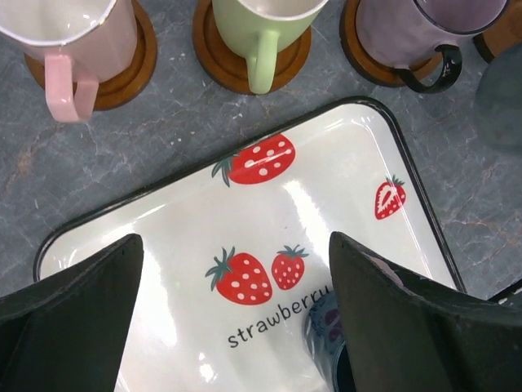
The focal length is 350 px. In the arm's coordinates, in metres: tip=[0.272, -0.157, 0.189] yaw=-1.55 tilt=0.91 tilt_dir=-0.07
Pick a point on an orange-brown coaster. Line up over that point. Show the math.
Orange-brown coaster: pixel (222, 63)
Spot straight below the gripper: (212, 222)
Offset right in the picture: about 0.008 m
Offset up in the picture: about 0.143 m
Picture right, in the arm's axes = (cos(yaw), sin(yaw)) = (cos(-1.55), sin(-1.55)) = (0.021, -1.000)
Picture up, in the arm's axes = (-sin(yaw), cos(yaw)) = (1.000, 0.021)
Move = offset right * picture right + offset up * picture up = 0.008 * (0.021, -1.000) + 0.143 * (1.000, 0.021) = (0.143, -0.005) m
New position = tip + move = (0.272, -0.157) + (0.143, -0.005) = (0.415, -0.162) m
Length of the move = sqrt(0.143^2 + (-0.005)^2) = 0.143 m
Already lined up (within 0.02 m)? 0.143 >= 0.02, so no
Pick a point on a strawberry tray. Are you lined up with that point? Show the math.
Strawberry tray: pixel (234, 222)
Spot straight below the gripper: (212, 222)
Offset right in the picture: about 0.021 m
Offset up in the picture: about 0.001 m
Picture right, in the arm's axes = (cos(yaw), sin(yaw)) = (cos(-1.55), sin(-1.55)) = (0.021, -1.000)
Picture up, in the arm's axes = (-sin(yaw), cos(yaw)) = (1.000, 0.021)
Move = offset right * picture right + offset up * picture up = 0.021 * (0.021, -1.000) + 0.001 * (1.000, 0.021) = (0.001, -0.021) m
New position = tip + move = (0.272, -0.157) + (0.001, -0.021) = (0.273, -0.178) m
Length of the move = sqrt(0.001^2 + (-0.021)^2) = 0.021 m
Lined up (within 0.02 m)? 0.021 >= 0.02, so no
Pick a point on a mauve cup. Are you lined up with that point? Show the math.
Mauve cup: pixel (407, 28)
Spot straight below the gripper: (212, 222)
Offset right in the picture: about 0.147 m
Offset up in the picture: about 0.152 m
Picture right, in the arm's axes = (cos(yaw), sin(yaw)) = (cos(-1.55), sin(-1.55)) = (0.021, -1.000)
Picture up, in the arm's axes = (-sin(yaw), cos(yaw)) = (1.000, 0.021)
Move = offset right * picture right + offset up * picture up = 0.147 * (0.021, -1.000) + 0.152 * (1.000, 0.021) = (0.155, -0.144) m
New position = tip + move = (0.272, -0.157) + (0.155, -0.144) = (0.427, -0.301) m
Length of the move = sqrt(0.155^2 + (-0.144)^2) = 0.212 m
Lined up (within 0.02 m)? 0.212 >= 0.02, so no
